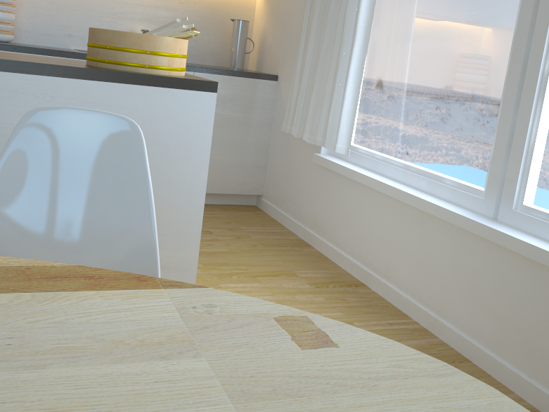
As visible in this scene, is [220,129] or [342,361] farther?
[220,129]

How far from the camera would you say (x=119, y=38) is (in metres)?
2.14

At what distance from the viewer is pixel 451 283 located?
2605 millimetres

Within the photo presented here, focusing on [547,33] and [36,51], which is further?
[36,51]

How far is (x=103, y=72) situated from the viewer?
204 cm

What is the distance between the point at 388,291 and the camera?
2.99 m

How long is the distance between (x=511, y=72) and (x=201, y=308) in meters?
1.97

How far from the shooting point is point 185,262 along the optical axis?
2.35 m

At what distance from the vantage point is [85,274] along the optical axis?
0.87 metres

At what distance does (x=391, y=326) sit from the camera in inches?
107

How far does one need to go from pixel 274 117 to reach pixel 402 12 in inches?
54.5

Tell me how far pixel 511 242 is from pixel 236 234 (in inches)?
72.1

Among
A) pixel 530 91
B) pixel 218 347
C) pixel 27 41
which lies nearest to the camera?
pixel 218 347

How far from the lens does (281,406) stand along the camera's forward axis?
62 cm

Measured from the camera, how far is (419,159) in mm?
2953

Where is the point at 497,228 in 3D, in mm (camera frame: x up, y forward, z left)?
(-80, 2336, -825)

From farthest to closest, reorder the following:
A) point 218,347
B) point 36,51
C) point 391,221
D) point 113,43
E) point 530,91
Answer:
point 36,51 > point 391,221 > point 530,91 > point 113,43 > point 218,347

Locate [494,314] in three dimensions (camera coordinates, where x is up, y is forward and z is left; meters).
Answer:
(-0.40, 2.39, -0.82)

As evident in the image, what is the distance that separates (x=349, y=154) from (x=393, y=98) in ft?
1.47

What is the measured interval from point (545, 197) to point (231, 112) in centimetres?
234

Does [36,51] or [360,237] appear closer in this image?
[360,237]

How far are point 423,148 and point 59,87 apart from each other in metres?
1.69

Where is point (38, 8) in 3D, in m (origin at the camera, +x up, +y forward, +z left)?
(1.33, 4.04, 1.59)
